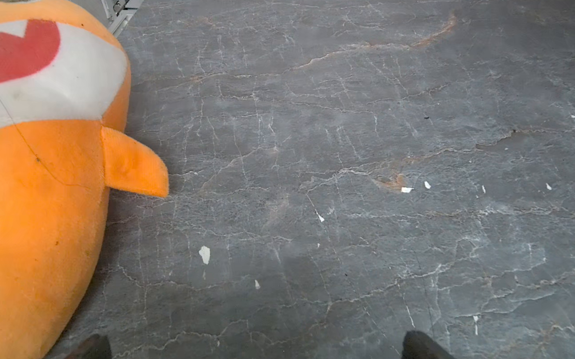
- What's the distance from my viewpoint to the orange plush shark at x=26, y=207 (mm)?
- That's 120 millimeters.
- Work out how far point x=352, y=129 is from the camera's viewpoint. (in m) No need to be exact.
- Its depth is about 0.23 meters.
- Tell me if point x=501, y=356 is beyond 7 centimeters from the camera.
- Yes.
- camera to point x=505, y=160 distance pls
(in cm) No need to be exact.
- Looks like 22 centimeters.
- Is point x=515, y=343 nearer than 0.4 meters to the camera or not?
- Yes.
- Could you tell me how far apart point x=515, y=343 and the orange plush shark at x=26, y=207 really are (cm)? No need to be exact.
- About 23 centimeters apart.
